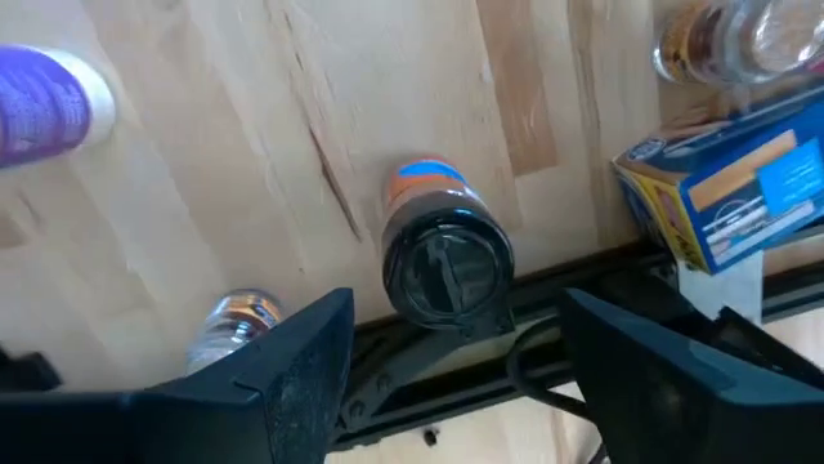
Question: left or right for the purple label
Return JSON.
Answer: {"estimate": "left"}

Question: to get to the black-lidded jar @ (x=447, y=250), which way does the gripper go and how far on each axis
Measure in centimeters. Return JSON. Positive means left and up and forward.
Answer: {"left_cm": 0.2, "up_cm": 0.2, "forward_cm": 3.2}

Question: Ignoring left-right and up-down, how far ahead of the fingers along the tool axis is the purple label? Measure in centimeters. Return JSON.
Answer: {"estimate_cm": 7.5}

